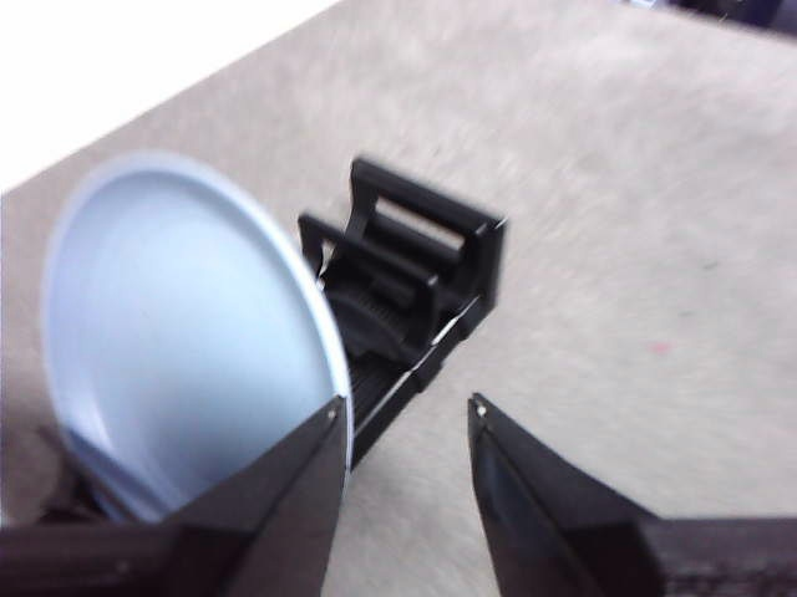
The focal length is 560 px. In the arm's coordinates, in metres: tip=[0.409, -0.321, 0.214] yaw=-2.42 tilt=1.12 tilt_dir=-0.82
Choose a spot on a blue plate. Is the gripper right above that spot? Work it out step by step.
Blue plate: pixel (187, 330)
Where the gripper would land: below the picture
Error right in the picture ~ -0.114 m
Error up in the picture ~ 0.108 m
Picture right, in the arm's axes = (cos(yaw), sin(yaw)) = (cos(-2.42), sin(-2.42)) = (-0.751, -0.661)
Picture up, in the arm's axes = (-sin(yaw), cos(yaw)) = (0.661, -0.751)
Move = error right * picture right + error up * picture up = -0.114 * (-0.751, -0.661) + 0.108 * (0.661, -0.751) = (0.157, -0.006) m
New position = tip + move = (0.409, -0.321) + (0.157, -0.006) = (0.566, -0.327) m
Distance to move = sqrt(0.157**2 + (-0.006)**2) = 0.157 m
Lined up (within 0.02 m)? 0.157 >= 0.02, so no
